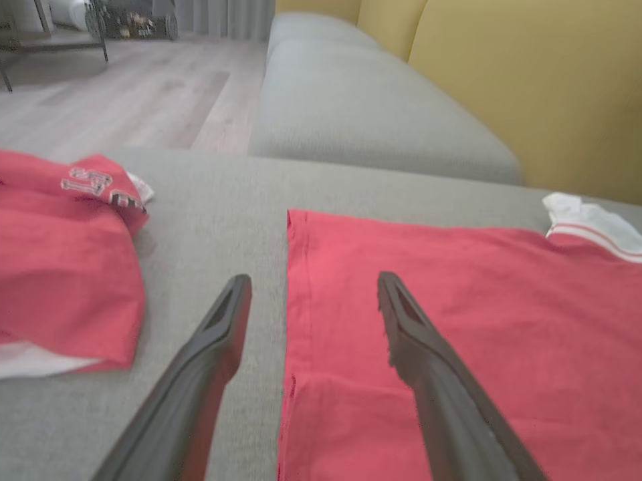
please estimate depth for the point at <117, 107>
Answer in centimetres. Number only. 146.0
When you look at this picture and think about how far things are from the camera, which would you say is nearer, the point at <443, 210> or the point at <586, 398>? point at <586, 398>
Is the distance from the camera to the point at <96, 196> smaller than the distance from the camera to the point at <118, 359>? No
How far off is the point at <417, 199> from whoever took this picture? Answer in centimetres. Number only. 39.0
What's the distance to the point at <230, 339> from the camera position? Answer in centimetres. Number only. 7.9
